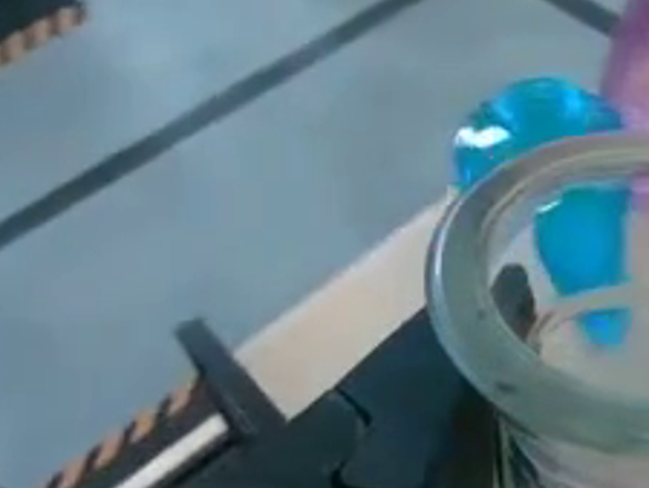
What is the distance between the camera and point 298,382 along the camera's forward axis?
1.375 feet

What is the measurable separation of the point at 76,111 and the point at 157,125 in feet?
0.689

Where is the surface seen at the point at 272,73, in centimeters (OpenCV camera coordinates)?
(-11.2, -39.0, 219.7)

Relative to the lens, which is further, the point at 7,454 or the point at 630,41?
the point at 7,454

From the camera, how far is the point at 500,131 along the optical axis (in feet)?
1.185

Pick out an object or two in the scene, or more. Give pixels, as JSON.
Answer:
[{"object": "clear glass vase", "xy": [647, 362]}]

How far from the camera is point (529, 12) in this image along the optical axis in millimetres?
2131

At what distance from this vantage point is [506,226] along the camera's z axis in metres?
0.088

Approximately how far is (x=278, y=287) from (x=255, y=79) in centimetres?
60.9

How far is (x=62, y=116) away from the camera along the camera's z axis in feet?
7.374

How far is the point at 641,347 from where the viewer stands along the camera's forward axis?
0.319ft

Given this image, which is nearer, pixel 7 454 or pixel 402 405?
pixel 402 405

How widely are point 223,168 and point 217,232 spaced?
0.572 ft

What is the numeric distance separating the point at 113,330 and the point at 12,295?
9.47 inches

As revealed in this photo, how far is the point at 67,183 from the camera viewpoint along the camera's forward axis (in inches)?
82.50

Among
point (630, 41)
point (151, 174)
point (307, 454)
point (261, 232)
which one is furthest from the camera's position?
point (151, 174)

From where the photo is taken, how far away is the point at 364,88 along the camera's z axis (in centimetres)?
209.6

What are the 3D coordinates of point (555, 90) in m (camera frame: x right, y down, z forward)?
(0.091, -0.061, 0.362)
